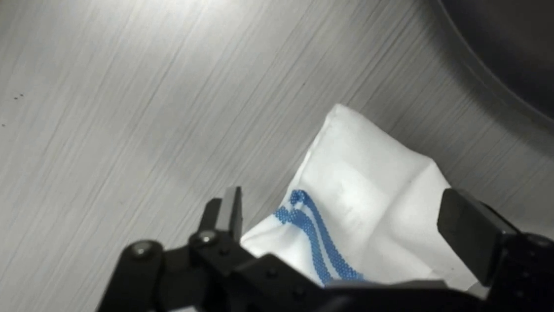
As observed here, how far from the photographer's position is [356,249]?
0.777 feet

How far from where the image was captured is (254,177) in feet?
0.797

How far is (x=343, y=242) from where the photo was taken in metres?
0.238

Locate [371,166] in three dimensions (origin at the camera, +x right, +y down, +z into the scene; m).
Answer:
(0.060, 0.007, 0.229)

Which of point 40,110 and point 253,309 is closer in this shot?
point 253,309

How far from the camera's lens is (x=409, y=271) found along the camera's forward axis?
0.231 metres

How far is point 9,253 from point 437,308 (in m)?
0.309

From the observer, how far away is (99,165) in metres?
0.249

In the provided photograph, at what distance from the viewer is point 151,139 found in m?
0.241

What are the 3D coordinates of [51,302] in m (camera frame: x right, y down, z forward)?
(-0.180, 0.116, 0.284)

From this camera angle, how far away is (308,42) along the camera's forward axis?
216 millimetres

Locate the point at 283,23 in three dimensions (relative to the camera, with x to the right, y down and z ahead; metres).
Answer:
(0.004, -0.078, 0.214)

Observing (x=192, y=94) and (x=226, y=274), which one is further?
(x=192, y=94)

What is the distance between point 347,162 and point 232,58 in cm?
9.7

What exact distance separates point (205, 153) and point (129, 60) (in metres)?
0.075

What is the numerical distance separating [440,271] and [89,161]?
9.63 inches

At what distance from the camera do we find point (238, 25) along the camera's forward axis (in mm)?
216

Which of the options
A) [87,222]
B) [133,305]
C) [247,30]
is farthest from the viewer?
[87,222]

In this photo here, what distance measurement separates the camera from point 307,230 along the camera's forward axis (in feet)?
0.780

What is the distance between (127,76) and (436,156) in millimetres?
202

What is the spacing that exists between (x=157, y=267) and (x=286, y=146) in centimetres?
14.8

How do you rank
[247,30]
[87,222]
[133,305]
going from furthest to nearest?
[87,222] > [247,30] > [133,305]

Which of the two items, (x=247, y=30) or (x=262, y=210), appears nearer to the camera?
(x=247, y=30)
